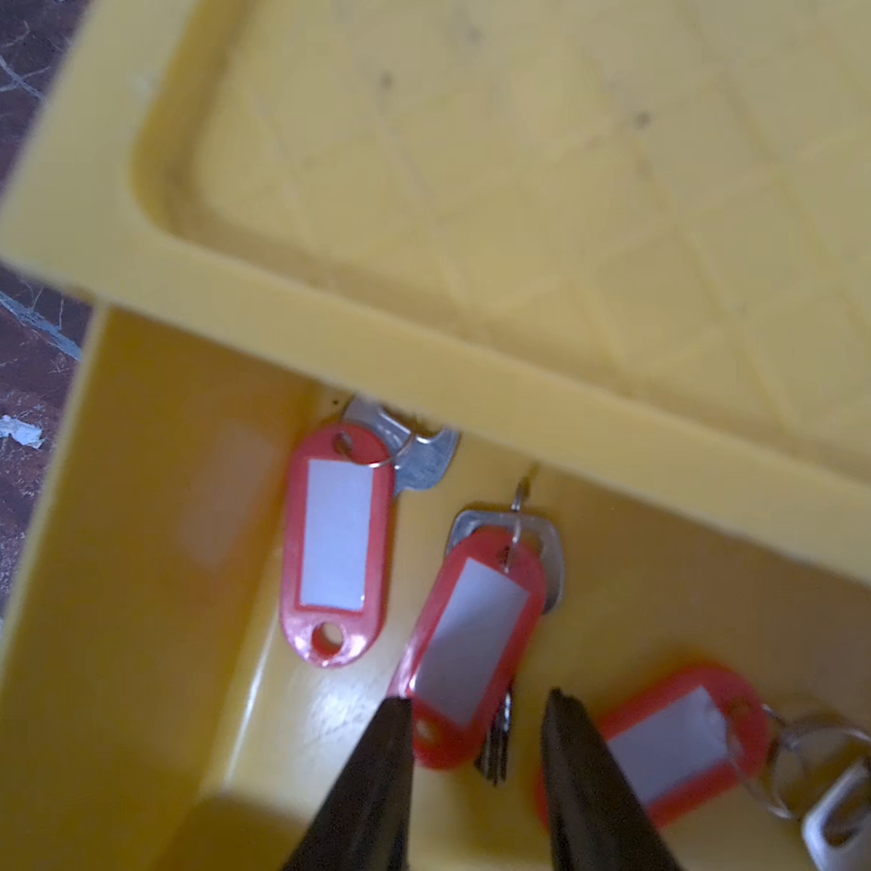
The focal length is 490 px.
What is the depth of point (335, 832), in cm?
6.4
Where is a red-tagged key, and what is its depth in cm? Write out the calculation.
Location: (485, 603)
Edges: (415, 625), (516, 670)
Span in pixels = sqrt((516 - 415)^2 + (670 - 625)^2) = 111 px
Physical span ≈ 2.2 cm
Distance from the camera = focal length * physical span / span in pixels = 490 * 2.2 / 111 = 9.7 cm
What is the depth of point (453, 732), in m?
0.099
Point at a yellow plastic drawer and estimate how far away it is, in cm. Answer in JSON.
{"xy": [160, 742], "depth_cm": 8.8}
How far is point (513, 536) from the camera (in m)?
0.103
